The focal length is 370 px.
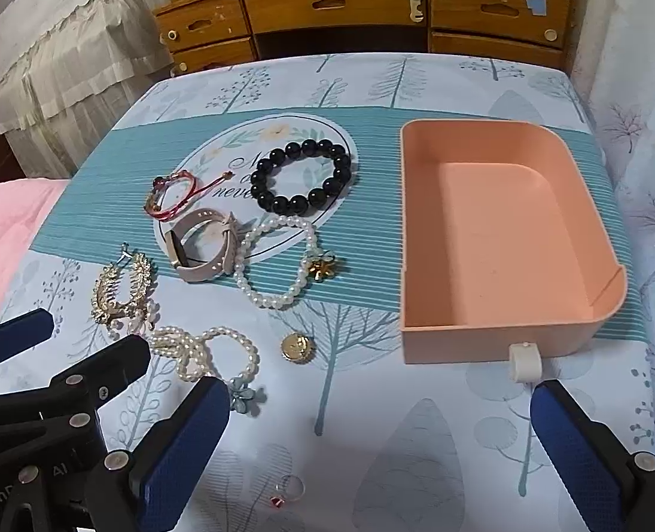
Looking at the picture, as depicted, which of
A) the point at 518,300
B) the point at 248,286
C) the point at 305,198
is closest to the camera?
the point at 518,300

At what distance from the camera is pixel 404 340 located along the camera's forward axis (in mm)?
180

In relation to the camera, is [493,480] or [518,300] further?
[518,300]

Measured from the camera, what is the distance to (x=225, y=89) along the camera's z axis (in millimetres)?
468

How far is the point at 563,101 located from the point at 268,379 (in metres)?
0.419

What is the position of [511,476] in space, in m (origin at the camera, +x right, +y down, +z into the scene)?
(0.097, 0.115, 0.157)

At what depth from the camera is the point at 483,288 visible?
0.222m

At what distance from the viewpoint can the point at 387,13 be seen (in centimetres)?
74.8

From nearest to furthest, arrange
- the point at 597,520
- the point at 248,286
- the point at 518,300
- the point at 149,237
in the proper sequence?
the point at 597,520 → the point at 518,300 → the point at 248,286 → the point at 149,237

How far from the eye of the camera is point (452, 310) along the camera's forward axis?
0.708ft

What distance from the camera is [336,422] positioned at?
0.197m

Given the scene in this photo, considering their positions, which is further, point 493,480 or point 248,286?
point 248,286

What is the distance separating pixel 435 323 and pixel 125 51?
4.350ft

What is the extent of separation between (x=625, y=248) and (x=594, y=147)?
12.9 cm

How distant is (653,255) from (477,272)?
16.52 inches

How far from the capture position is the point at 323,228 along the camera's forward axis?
281 mm

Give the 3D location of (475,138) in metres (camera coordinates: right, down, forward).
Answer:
(0.117, -0.105, 0.268)

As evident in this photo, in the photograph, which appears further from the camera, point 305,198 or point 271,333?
point 305,198

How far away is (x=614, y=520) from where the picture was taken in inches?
1.77

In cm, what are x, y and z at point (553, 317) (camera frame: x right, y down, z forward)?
(14.3, 3.2, 20.1)

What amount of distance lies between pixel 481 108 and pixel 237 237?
0.911 ft

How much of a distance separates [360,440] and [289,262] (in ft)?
0.445

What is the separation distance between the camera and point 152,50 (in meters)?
1.034
